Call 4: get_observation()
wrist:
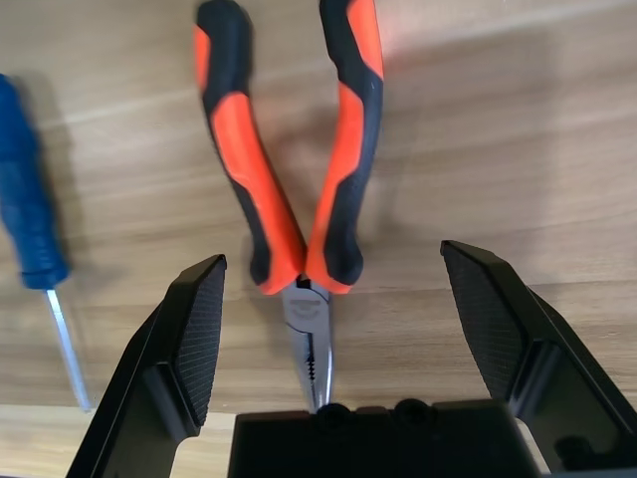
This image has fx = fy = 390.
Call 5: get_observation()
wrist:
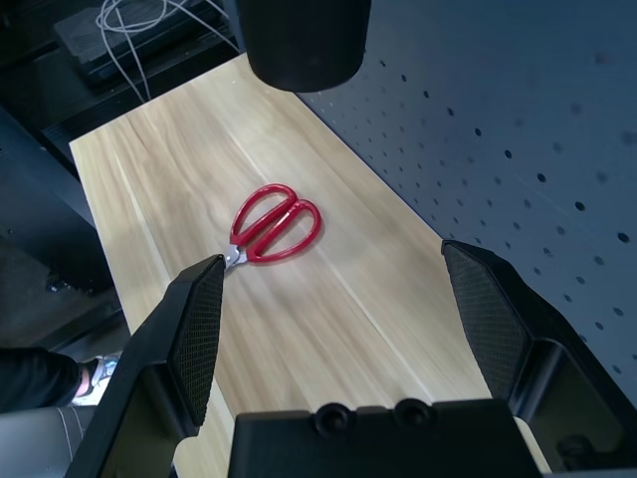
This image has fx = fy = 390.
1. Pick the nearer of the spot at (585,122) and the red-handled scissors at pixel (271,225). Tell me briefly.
The spot at (585,122).
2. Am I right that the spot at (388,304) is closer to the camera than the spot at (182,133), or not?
Yes
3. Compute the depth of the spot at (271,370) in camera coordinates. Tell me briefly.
About 32.8 centimeters.
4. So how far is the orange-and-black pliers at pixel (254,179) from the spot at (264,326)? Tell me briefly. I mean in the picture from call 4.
~6.0 centimeters
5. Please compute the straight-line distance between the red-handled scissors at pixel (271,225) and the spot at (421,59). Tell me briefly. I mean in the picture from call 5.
roughly 21.7 centimeters
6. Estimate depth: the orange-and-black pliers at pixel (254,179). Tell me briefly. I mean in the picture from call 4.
Somewhere near 13.0 centimeters.
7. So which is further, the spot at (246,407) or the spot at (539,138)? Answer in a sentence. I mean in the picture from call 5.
The spot at (246,407) is deeper.
